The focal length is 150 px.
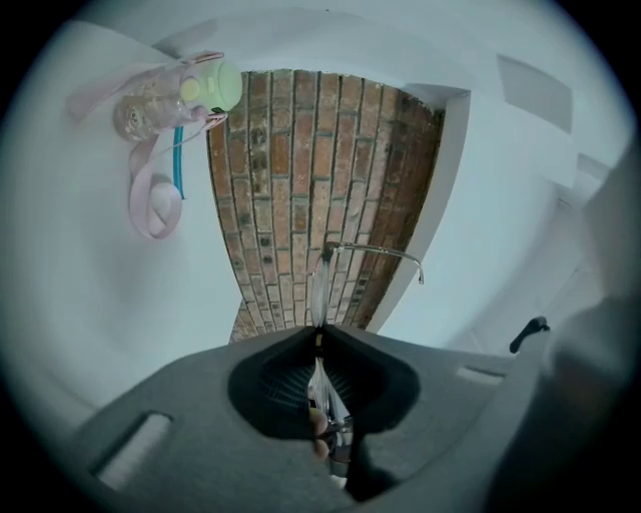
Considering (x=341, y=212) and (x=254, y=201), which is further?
(x=341, y=212)

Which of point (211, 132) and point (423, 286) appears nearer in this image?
point (211, 132)

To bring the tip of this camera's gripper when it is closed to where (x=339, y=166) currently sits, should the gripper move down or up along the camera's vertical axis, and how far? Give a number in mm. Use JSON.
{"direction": "up", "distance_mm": 313}

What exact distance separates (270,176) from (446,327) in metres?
1.425

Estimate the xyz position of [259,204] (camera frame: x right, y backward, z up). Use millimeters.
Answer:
(-185, -434, 154)

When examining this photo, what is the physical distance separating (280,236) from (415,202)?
516 millimetres

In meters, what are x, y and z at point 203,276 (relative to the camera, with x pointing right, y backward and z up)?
(-0.336, -0.373, -0.060)

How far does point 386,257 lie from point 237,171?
650 mm

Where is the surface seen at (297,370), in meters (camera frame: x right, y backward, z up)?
(-0.014, -0.080, -0.071)

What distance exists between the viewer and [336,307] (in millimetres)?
826

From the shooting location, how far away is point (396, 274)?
681 millimetres

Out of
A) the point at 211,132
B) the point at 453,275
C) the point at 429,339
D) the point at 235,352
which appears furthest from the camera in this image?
the point at 429,339

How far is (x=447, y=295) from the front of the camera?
0.627m

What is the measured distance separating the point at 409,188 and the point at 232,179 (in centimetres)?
57.8

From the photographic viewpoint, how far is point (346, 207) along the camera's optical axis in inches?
19.13

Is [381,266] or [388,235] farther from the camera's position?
[381,266]

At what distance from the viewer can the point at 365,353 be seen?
0.208ft

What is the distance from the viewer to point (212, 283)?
0.419 m

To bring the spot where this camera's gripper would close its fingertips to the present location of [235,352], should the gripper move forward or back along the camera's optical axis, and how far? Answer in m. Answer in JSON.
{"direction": "back", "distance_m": 0.052}

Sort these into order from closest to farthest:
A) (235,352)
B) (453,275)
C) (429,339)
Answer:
(235,352) → (453,275) → (429,339)

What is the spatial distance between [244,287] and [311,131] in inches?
25.06

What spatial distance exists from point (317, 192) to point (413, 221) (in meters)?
0.407

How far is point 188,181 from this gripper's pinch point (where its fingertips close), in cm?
42.6

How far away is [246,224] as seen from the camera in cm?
46.4

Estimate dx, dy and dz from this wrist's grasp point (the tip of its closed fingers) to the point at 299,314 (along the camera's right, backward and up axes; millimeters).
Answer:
(-120, -692, -273)

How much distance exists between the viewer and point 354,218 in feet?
1.686

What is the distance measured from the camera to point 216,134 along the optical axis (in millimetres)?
297
